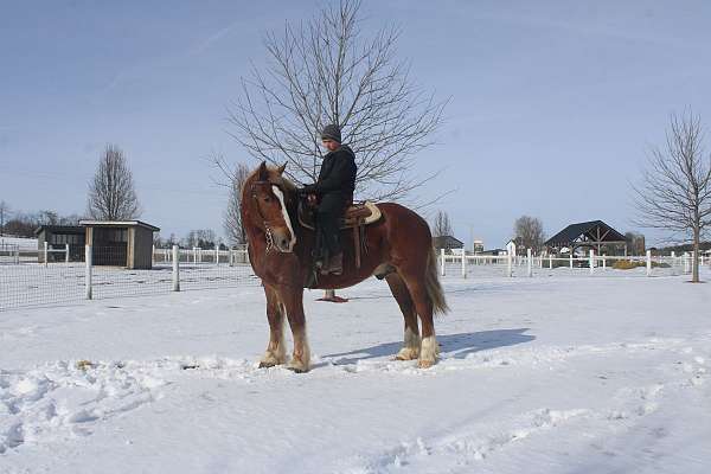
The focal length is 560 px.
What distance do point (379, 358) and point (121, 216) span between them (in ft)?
139

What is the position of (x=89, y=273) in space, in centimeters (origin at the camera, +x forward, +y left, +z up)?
(1300, 616, -84)

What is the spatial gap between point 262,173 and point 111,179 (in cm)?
4351

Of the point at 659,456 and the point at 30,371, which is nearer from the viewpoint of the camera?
the point at 659,456

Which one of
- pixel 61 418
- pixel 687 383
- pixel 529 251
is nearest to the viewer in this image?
pixel 61 418

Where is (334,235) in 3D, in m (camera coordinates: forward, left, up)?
(5.48, 0.20, 0.02)

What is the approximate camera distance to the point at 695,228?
22625mm

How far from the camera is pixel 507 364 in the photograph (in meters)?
5.62

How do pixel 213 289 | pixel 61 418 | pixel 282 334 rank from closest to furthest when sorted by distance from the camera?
1. pixel 61 418
2. pixel 282 334
3. pixel 213 289

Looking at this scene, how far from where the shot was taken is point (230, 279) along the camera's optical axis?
22250 millimetres

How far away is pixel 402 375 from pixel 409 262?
1.30m

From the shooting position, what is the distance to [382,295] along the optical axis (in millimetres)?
14641

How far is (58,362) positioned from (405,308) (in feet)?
11.8

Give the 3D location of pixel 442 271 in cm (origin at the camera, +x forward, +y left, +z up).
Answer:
(2655, -412, -165)

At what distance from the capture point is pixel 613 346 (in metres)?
6.71

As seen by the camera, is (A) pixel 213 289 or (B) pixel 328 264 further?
(A) pixel 213 289

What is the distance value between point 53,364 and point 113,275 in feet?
67.5

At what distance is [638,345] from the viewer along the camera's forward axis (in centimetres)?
680

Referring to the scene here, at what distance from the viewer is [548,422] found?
142 inches

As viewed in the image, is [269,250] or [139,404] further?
[269,250]

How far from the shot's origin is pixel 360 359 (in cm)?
597

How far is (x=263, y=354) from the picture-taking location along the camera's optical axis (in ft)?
18.9

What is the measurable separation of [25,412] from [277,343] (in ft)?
7.73
